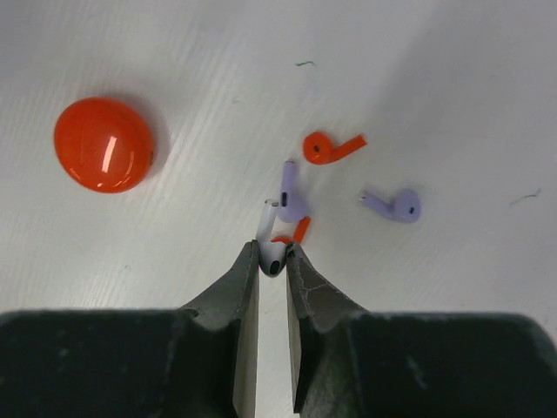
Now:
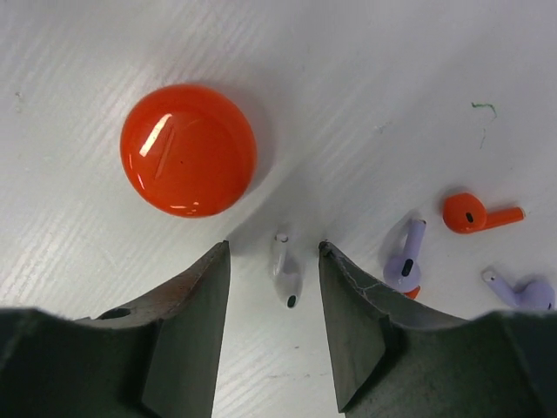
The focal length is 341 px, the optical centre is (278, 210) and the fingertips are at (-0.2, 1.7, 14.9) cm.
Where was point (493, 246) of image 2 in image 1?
[356, 171]
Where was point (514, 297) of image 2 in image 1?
[388, 210]
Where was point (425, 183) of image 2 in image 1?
[283, 131]
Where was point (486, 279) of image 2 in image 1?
[359, 199]
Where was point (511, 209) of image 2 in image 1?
[355, 138]
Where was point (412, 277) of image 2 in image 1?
[296, 207]
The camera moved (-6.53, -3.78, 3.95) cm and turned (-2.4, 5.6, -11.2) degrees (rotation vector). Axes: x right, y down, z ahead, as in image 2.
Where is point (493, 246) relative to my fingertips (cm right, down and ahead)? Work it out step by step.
Same point in image 1: (356, 171)
Lens distortion: small
With the camera's turn undone = (356, 171) rotated by (2.4, -5.6, 11.2) degrees = (329, 170)
Disparity in x = 329 - 493 = -164 px
Pixels from centre = 329 - 278 = 51 px
Depth = (focal length * move right - pixels from centre * move ahead) / disparity = (341 * (-6.53) - 51 * 3.95) / (-164) = (-2226.73 - 201.45) / (-164) = -2428.18 / (-164) = 14.8 cm
Right of the camera ~ 9.5 cm
Down from the camera ~ 1.6 cm
Offset = (right, down, depth) - fingertips = (9.5, 1.6, 14.8) - (-0.2, 1.7, 14.9) = (9.7, -0.1, -0.1) cm
Between the fingers? no
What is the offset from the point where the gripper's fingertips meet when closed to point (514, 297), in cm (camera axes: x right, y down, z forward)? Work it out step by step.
Same point in image 1: (388, 210)
Lens distortion: small
With the camera's turn undone = (388, 210) rotated by (2.4, -5.6, 11.2) degrees = (352, 214)
Disparity in x = 352 - 514 = -162 px
Pixels from centre = 352 - 278 = 74 px
Depth = (focal length * move right - pixels from centre * move ahead) / disparity = (341 * (-6.53) - 74 * 3.95) / (-162) = (-2226.73 - 292.3) / (-162) = -2519.03 / (-162) = 15.5 cm
Right of the camera ~ 10.9 cm
Down from the camera ~ 4.0 cm
Offset = (right, down, depth) - fingertips = (10.9, 4.0, 15.5) - (-0.2, 1.7, 14.9) = (11.1, 2.3, 0.6) cm
Between the fingers? no
